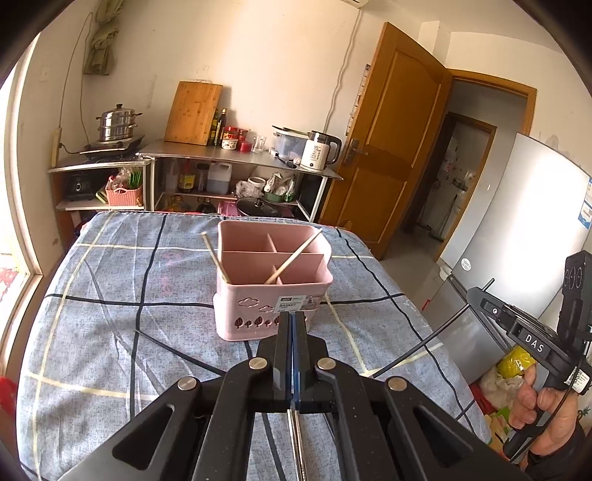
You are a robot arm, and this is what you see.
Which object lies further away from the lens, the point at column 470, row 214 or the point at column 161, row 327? It would be the point at column 470, row 214.
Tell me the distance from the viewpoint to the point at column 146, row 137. Looks like 1.17 m.
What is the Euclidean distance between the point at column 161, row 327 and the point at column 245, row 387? Close to 0.28 m.
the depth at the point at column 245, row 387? About 0.06 m.
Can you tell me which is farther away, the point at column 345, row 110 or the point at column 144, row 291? The point at column 345, row 110, by depth.
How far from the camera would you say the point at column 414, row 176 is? 1.60 m.
